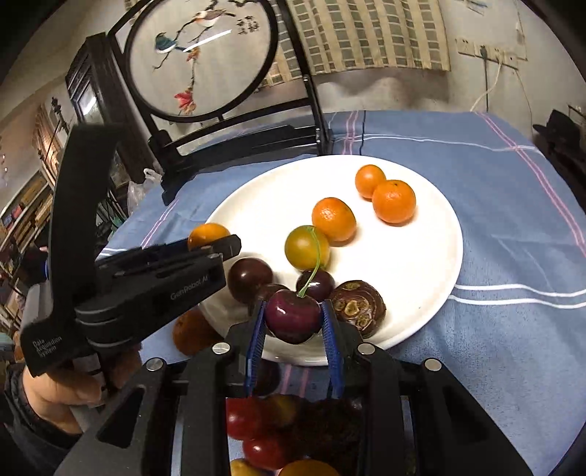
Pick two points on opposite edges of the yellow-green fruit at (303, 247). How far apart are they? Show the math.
Real size ≈ 3.7 cm
Edge pixels: (284, 249), (329, 246)
Size in the image = sqrt((329 - 284)^2 + (249 - 246)^2) = 45 px
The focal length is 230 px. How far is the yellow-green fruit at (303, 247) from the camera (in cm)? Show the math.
Distance from the camera = focal length * real size / size in the image = 230 * 3.7 / 45 = 18.9 cm
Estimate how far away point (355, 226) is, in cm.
19.8
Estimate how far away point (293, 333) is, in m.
0.11
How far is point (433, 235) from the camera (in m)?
0.18
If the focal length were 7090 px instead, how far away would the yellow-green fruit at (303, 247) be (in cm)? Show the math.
Distance from the camera = focal length * real size / size in the image = 7090 * 3.7 / 45 = 583.0 cm
